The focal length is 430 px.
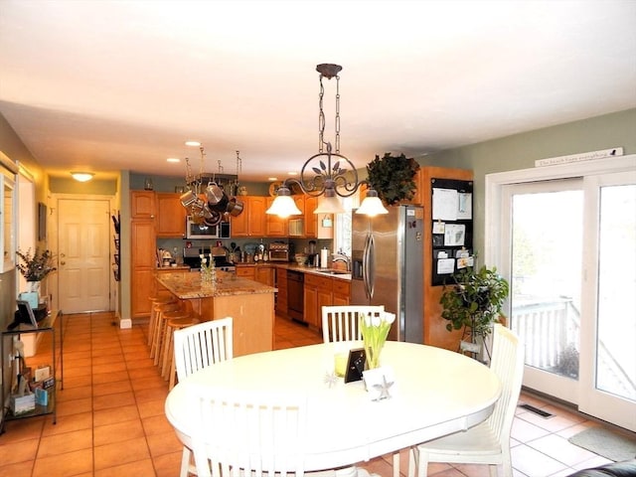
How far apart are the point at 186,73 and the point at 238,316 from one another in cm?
238

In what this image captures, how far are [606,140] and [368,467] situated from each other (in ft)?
9.63

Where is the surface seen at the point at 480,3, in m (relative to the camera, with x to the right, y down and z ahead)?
(0.63, -0.91, 1.66)

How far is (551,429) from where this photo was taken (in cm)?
323

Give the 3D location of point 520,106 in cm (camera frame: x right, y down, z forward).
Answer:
(145, -94, 308)

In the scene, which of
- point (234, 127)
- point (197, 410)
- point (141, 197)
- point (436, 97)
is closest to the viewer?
point (197, 410)

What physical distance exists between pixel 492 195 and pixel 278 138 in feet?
7.14

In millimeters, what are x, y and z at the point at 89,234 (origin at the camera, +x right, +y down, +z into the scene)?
(-4030, -79, 7578)

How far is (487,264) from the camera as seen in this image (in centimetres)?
426

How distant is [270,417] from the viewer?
1318 mm

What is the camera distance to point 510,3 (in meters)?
1.66

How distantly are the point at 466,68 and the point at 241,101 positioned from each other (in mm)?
1496

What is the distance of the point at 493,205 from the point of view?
13.9ft

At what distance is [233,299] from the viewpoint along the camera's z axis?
407 cm

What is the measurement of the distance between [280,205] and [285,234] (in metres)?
5.52

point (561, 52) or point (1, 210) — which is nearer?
point (561, 52)

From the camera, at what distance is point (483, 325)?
3.99 meters

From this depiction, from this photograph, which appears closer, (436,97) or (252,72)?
(252,72)

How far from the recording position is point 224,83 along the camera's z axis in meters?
2.62

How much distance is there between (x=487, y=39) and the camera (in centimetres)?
197

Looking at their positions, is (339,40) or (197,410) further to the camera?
(339,40)

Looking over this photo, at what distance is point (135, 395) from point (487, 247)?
141 inches

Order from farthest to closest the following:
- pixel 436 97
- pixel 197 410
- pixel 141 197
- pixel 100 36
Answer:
pixel 141 197 → pixel 436 97 → pixel 100 36 → pixel 197 410
